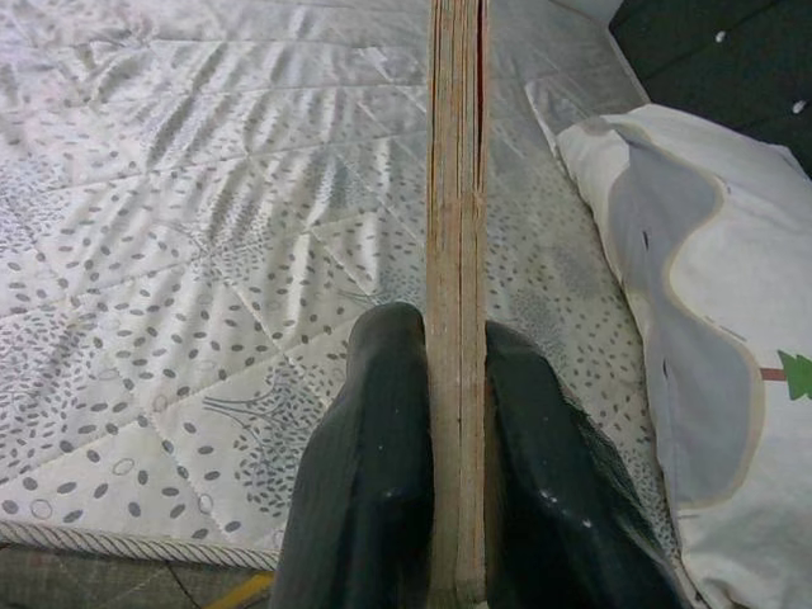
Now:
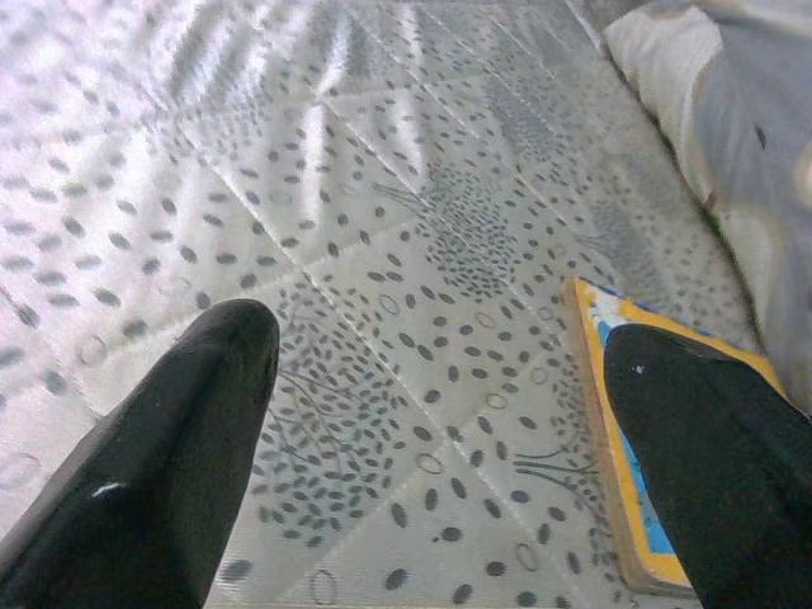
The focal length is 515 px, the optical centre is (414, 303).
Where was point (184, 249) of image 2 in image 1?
[213, 342]
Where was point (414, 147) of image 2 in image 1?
[372, 260]
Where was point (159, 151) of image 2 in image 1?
[200, 279]
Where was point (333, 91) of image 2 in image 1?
[317, 222]
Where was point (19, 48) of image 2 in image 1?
[123, 217]
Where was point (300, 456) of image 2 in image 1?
[272, 466]
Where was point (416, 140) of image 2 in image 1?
[375, 254]
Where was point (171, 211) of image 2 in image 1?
[206, 318]
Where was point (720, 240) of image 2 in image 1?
[630, 315]
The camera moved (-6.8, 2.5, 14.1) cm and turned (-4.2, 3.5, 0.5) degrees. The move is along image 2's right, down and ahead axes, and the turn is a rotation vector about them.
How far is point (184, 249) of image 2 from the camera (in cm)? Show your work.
Match in image 1: (213, 342)
Lens distortion: small
Corrected for the turn = (213, 342) rotated by (4.2, -3.5, -0.5) degrees = (177, 307)
Disparity in y = 307 - 249 = 58 px
Pixels from centre = 307 - 303 = 4 px
Depth = (focal length × move down - pixels from centre × move ahead) / disparity = (515 × 2.5 - 4 × 14.1) / 58 = (1287.5 - 56.4) / 58 = 1231.1 / 58 = 21.2 cm
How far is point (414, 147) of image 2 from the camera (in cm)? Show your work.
Match in image 1: (372, 260)
Lens distortion: small
Corrected for the turn = (372, 260) rotated by (4.2, -3.5, -0.5) degrees = (339, 222)
Disparity in x = 339 - 414 = -75 px
Pixels from centre = 339 - 414 = -75 px
Depth = (focal length × move right - pixels from centre × move ahead) / disparity = (515 × (-6.8) - (-75) × 14.1) / (-75) = (-3502 - (-1057.5)) / (-75) = -2444.5 / (-75) = 32.6 cm
